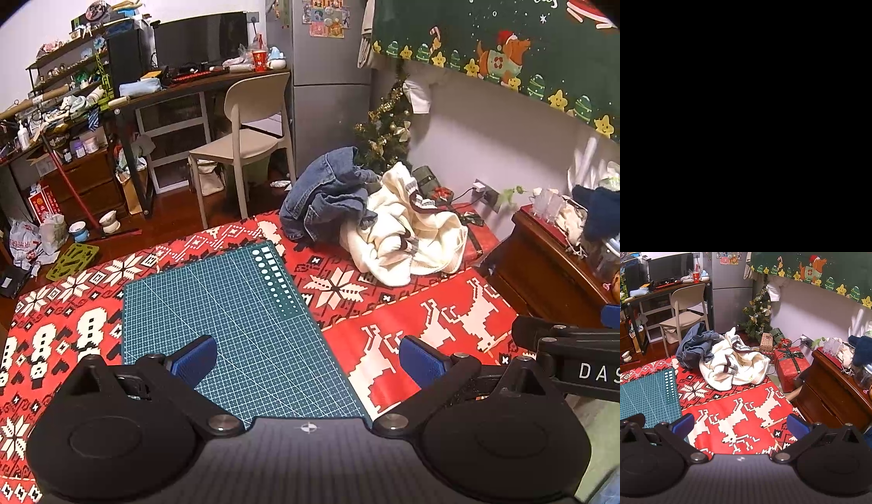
[request] does the blue denim garment @ x=325, y=190 sit further than 0.6m away from the lens
[reply] nope
[request] Compare the cluttered desk @ x=175, y=90 with the green cutting mat @ x=229, y=317: which one is closer to the camera?
[reply] the green cutting mat
[request] Next, the distance between the cluttered desk @ x=175, y=90 and the green cutting mat @ x=229, y=317. A rough figure will do.
[reply] about 1.37m
[request] When you look at this photo, can you tell me which of the two, the spot at x=217, y=57 or the spot at x=394, y=253, is positioned farther away from the camera that took it?
[reply] the spot at x=217, y=57
[request] What distance separates the spot at x=142, y=94 from the camera? A rough figure will do.
[reply] about 1.09m
[request] i need the depth for the crumpled cream sweater @ x=407, y=241
A rough figure will do.
[reply] about 0.46m
[request] I'd like the distance from the camera to the spot at x=413, y=101. A rough figure will do.
[reply] about 1.21m
[request] Compare the spot at x=460, y=97 with the spot at x=472, y=58: which one is closer to the camera?
[reply] the spot at x=472, y=58
